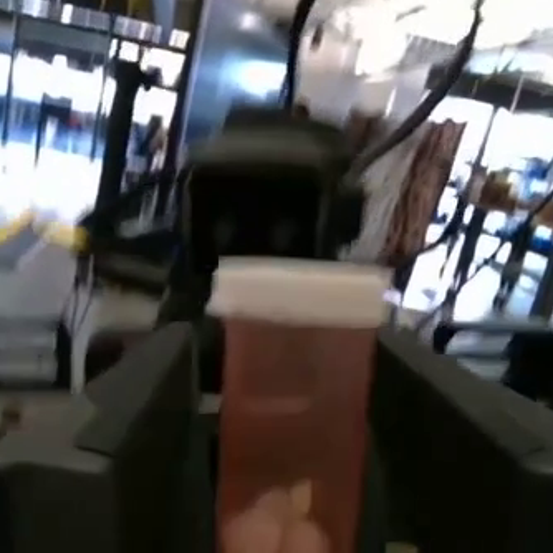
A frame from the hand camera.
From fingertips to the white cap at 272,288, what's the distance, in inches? About 1.4 in.
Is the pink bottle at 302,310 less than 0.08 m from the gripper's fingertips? Yep.
